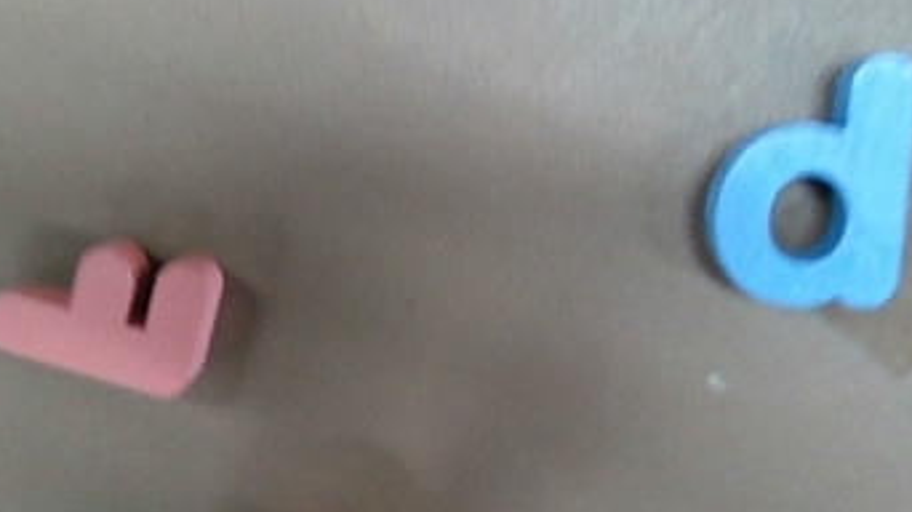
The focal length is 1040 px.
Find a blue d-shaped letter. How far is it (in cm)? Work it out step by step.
Pixel: (860, 150)
Edge pixels: (722, 168), (910, 187)
Size in pixels = sqrt((910 - 722)^2 + (187 - 168)^2) = 189 px
Actual size: about 2.5 cm
Depth = focal length * actual size / size in pixels = 1040 * 2.5 / 189 = 13.8 cm
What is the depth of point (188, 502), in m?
0.160
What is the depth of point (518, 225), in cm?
14.8
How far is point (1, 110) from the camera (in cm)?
15.1
